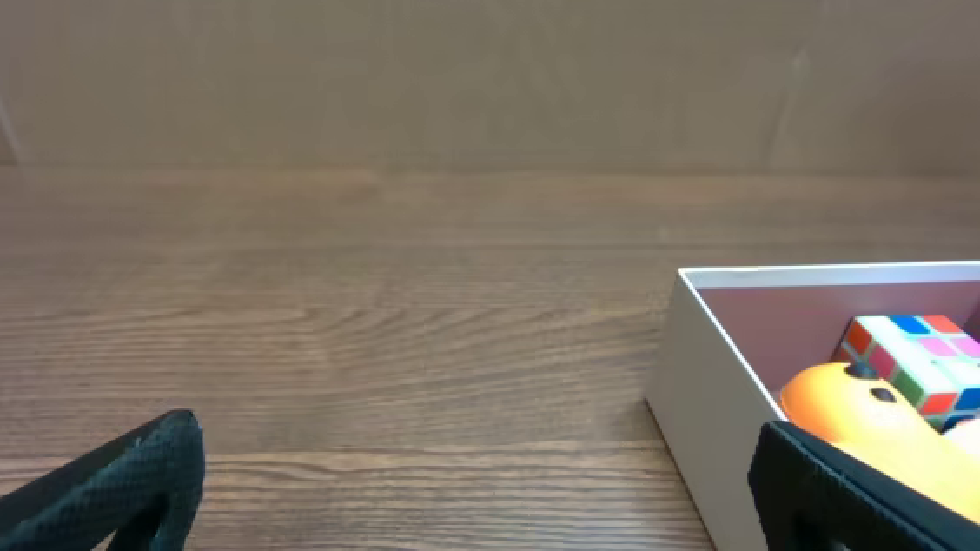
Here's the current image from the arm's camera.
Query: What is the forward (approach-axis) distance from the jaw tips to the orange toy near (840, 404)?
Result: approximately 12.1cm
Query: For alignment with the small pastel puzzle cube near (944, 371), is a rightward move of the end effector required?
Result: yep
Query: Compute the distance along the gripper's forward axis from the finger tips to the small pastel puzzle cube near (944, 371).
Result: approximately 15.2cm
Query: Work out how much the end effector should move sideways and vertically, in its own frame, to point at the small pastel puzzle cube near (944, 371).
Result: right by 23.2cm / down by 11.0cm
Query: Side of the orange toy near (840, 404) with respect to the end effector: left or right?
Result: right
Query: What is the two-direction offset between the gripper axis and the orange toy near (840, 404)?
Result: right by 15.9cm / down by 10.3cm
